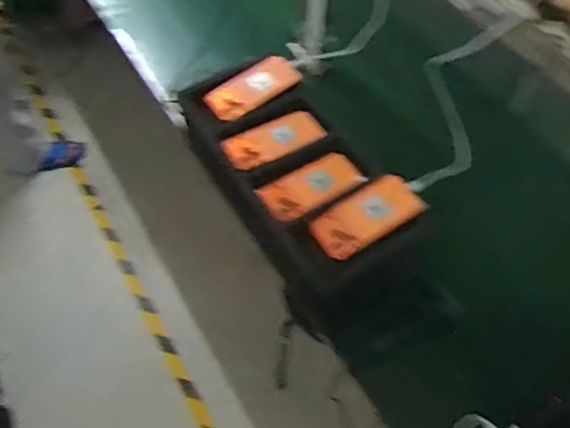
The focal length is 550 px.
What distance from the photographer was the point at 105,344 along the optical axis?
172.8 centimetres

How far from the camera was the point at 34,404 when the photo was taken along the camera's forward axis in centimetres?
161.5

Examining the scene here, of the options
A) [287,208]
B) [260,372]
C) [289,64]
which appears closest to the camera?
[287,208]

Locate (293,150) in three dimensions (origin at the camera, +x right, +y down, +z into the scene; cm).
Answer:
(1.5, -11.4, 99.1)

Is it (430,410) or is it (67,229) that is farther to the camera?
(67,229)

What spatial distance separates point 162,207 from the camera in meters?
2.103

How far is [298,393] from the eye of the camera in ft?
4.819

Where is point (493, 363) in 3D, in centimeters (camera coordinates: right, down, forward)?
(34.6, 24.7, 91.3)

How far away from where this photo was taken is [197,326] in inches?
66.84

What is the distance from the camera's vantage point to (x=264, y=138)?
3.212ft

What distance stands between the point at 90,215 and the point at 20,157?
0.436 meters

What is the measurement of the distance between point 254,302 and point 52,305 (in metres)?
0.687

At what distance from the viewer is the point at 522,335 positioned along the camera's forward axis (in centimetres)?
91.4

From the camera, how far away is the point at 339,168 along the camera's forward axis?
0.921 m

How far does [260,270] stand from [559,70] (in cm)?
101.2

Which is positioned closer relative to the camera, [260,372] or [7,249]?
[260,372]

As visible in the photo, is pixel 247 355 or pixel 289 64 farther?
pixel 247 355

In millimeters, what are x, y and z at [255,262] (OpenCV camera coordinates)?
(-92, 149, 1703)

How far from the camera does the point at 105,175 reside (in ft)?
6.655

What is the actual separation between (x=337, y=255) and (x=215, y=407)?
3.052 ft

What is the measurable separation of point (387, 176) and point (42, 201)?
1534mm

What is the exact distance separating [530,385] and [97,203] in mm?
1559

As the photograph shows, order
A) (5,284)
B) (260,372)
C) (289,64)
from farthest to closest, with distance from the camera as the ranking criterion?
(5,284), (260,372), (289,64)
